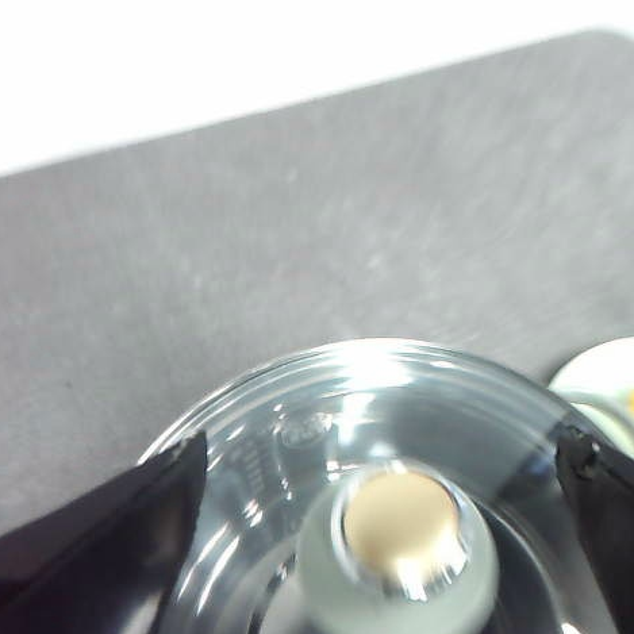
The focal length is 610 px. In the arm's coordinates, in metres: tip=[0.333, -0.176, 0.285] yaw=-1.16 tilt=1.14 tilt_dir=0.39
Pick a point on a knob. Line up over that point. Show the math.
Knob: pixel (399, 548)
Where the gripper would land: (374, 618)
Offset right in the picture ≈ 0.007 m
Offset up in the picture ≈ 0.014 m
Picture right, in the arm's axes = (cos(yaw), sin(yaw)) = (cos(-1.16), sin(-1.16)) = (0.399, -0.917)
Picture up, in the arm's axes = (-sin(yaw), cos(yaw)) = (0.917, 0.399)
Move = offset right × picture right + offset up × picture up = 0.007 × (0.399, -0.917) + 0.014 × (0.917, 0.399) = (0.016, -0.001) m
Goal = tip + move = (0.333, -0.176) + (0.016, -0.001) = (0.349, -0.177) m
Distance to move = √(0.016² + (-0.001)²) = 0.016 m
Lined up before the move (within 0.02 m)? 0.016 < 0.02, so yes
